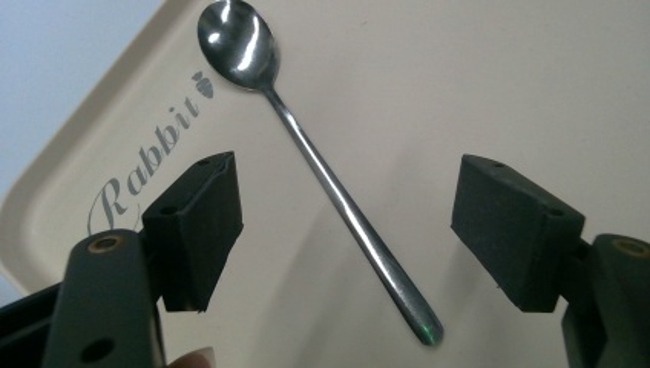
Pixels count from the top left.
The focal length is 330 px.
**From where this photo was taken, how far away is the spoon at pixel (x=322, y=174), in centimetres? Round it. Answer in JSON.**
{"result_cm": 15}

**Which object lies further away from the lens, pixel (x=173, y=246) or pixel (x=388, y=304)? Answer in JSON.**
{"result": "pixel (x=388, y=304)"}

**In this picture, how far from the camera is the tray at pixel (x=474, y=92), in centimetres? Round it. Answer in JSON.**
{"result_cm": 15}

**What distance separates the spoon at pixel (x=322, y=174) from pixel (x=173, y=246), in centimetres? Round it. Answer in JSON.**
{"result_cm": 8}

